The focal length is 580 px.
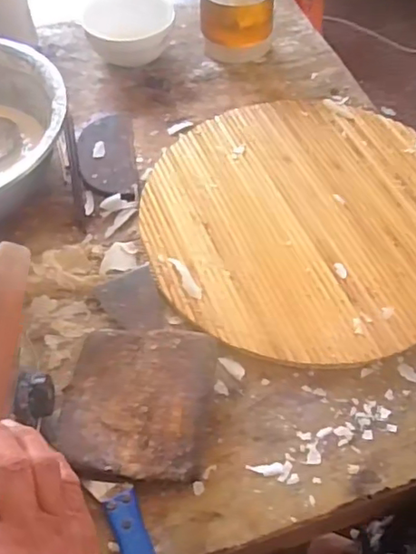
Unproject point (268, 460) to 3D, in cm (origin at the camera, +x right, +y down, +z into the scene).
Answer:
(6.0, 18.1, 57.2)

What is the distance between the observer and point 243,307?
666 mm

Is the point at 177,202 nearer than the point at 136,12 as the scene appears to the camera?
Yes

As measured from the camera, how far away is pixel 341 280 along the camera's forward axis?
2.216 feet

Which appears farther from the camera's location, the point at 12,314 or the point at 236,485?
the point at 236,485

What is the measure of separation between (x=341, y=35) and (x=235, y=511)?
1.748 metres

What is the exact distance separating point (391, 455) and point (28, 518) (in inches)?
14.52

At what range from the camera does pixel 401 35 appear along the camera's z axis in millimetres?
1989

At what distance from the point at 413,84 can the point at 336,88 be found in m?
0.932

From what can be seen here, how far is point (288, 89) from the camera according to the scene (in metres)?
0.913

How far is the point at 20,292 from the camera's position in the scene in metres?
0.443

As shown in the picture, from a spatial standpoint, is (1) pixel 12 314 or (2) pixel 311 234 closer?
(1) pixel 12 314

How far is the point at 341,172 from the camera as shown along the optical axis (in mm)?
786

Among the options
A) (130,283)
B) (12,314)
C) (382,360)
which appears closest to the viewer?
(12,314)

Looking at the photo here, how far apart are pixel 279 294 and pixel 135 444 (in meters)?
0.233

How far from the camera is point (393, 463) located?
565 mm

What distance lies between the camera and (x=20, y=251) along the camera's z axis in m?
0.456

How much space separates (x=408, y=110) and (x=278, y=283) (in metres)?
1.178

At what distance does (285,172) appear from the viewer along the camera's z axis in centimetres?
79.3

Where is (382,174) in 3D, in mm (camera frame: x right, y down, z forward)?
(241, -143, 782)

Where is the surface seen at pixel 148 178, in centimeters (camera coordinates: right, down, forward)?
(-8.3, -13.6, 80.0)

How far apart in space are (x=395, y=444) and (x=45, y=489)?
0.364 meters

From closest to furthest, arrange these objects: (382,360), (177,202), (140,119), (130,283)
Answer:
(382,360)
(130,283)
(177,202)
(140,119)
